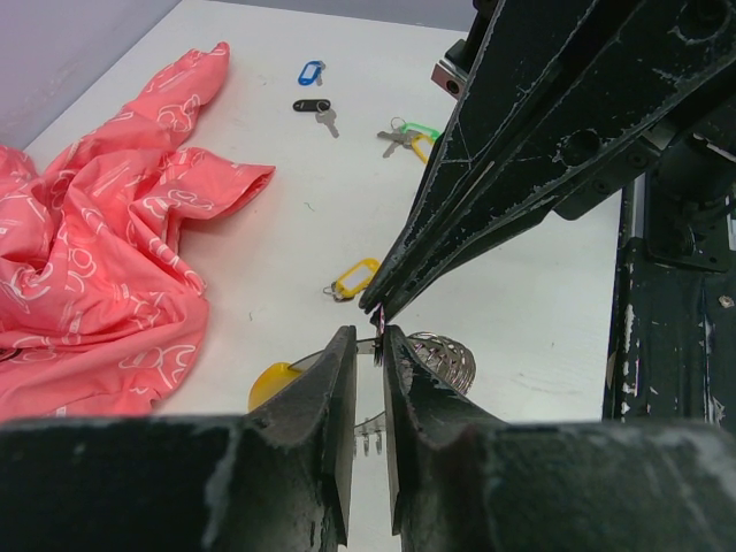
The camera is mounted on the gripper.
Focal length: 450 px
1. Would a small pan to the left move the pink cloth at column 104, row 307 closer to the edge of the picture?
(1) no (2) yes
1
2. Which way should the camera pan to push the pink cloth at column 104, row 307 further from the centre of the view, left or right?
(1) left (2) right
2
